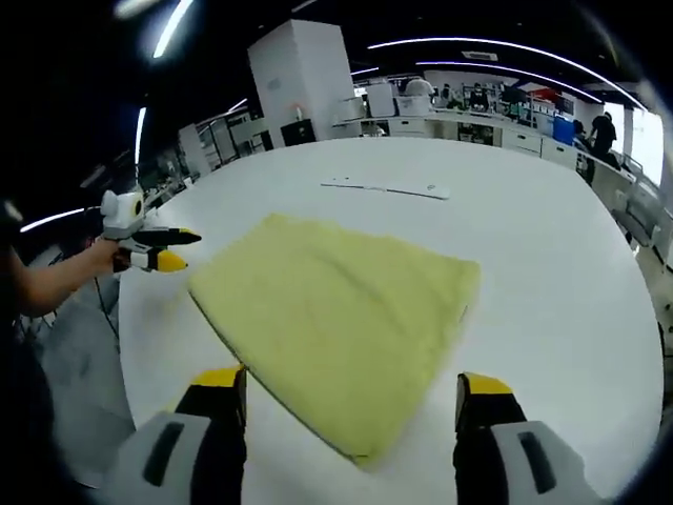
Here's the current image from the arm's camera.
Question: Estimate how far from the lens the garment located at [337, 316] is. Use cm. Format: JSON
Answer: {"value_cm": 20.5}

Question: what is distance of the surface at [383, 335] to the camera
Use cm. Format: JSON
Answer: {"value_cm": 18.0}

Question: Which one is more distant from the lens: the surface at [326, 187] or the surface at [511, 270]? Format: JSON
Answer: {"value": "surface at [326, 187]"}

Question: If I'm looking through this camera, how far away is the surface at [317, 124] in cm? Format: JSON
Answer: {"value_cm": 229.3}

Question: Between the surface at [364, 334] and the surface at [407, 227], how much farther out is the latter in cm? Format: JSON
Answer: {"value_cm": 11.7}

